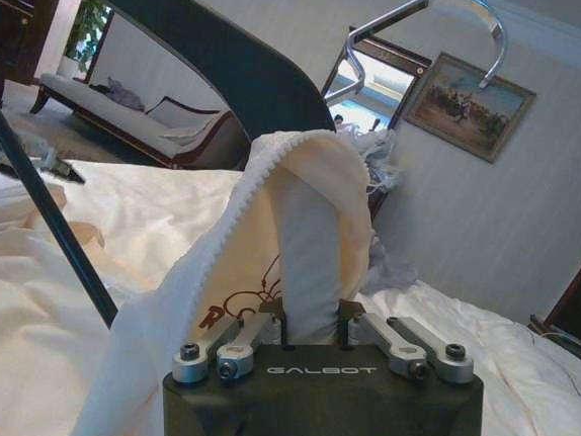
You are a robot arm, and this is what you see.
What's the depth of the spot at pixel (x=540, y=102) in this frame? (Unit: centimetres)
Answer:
Its depth is about 309 cm.
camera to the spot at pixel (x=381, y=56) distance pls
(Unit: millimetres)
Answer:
I'd say 3322 mm.
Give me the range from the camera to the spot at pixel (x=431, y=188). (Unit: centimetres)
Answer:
It's roughly 335 cm from the lens.
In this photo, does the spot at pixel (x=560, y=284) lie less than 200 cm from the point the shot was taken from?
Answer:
no
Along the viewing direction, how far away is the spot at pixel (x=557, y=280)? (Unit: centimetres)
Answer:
Roughly 314 cm from the viewpoint.
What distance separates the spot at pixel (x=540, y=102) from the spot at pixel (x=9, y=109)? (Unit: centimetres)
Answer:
I'd say 429 cm.
